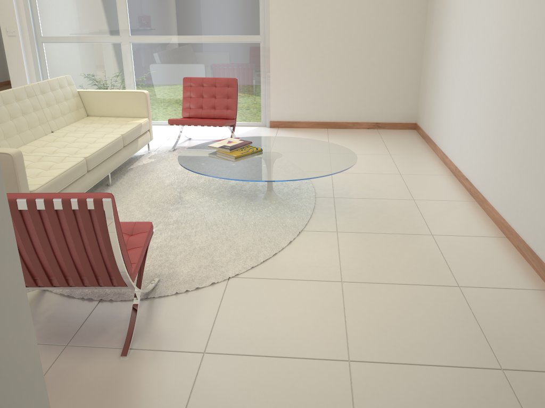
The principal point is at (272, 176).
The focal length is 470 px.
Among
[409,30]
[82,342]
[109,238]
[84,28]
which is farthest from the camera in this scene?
[84,28]

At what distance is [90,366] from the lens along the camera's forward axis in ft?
7.26

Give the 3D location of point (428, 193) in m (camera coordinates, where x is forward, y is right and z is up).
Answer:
(4.29, 1.42, -0.16)

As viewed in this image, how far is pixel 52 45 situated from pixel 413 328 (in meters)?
6.38

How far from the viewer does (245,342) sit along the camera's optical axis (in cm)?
236

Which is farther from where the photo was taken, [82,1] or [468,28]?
[82,1]

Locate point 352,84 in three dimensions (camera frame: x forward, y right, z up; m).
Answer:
(6.50, 1.10, 1.27)

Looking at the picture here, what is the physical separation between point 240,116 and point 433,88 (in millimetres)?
2676

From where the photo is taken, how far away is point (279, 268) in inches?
120

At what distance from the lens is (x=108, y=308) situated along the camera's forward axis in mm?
2642

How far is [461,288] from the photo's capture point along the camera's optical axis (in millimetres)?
2815

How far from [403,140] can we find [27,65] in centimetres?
540

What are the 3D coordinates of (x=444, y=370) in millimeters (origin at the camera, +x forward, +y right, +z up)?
(2169, 793, -896)

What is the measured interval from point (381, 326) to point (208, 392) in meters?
0.96

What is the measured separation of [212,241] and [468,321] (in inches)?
68.6

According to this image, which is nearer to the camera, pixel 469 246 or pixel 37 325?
pixel 37 325

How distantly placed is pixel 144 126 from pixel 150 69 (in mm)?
1837

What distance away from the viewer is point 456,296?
8.98 feet

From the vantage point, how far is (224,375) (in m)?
2.15

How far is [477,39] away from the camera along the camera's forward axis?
165 inches

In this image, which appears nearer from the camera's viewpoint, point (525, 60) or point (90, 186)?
point (525, 60)

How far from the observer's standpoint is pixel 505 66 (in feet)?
11.7

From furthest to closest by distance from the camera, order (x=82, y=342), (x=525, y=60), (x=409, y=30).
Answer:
1. (x=409, y=30)
2. (x=525, y=60)
3. (x=82, y=342)
